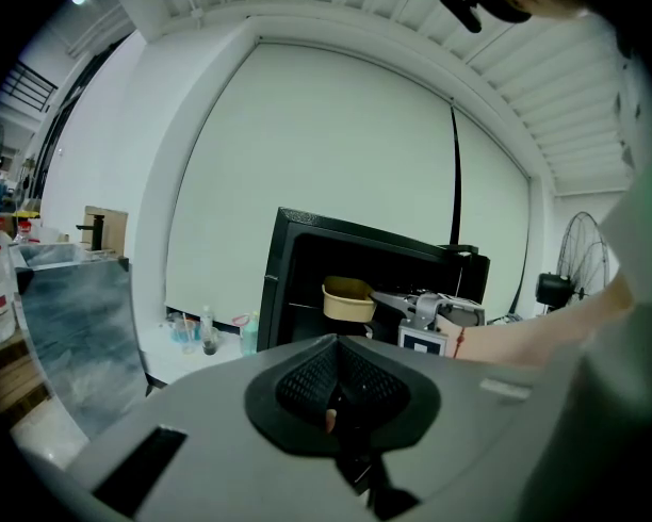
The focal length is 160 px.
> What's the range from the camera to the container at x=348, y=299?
295 mm
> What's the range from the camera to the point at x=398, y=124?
831 mm
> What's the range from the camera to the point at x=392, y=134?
831 mm
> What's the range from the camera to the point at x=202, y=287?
757 mm
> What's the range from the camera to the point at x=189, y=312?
754 mm
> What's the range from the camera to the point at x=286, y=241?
248 mm
